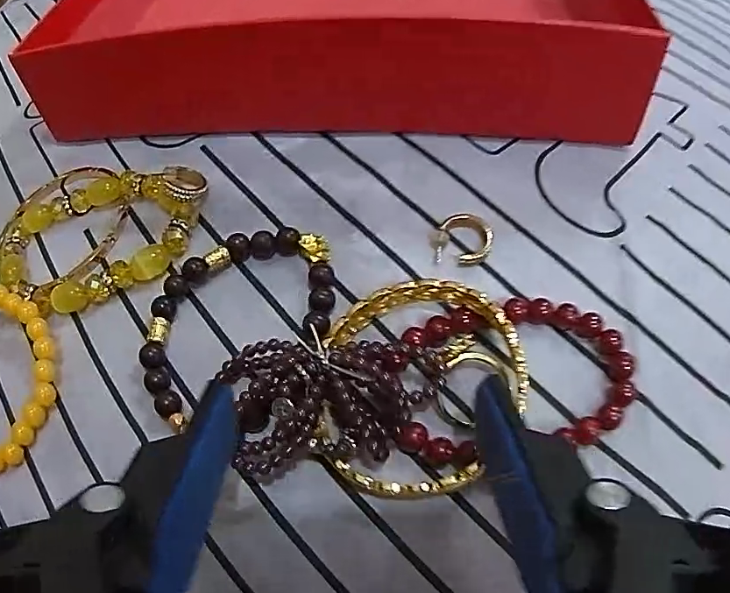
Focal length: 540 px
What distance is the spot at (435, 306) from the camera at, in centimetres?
About 15.9 centimetres from the camera.
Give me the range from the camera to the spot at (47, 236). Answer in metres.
Depth: 0.183 metres.
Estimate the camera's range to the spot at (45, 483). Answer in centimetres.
The spot at (45, 483) sits about 13.4 centimetres away.
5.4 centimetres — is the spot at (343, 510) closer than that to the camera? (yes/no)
no
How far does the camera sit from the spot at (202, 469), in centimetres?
Looks like 9.4 centimetres.
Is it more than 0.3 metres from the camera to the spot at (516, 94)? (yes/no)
no
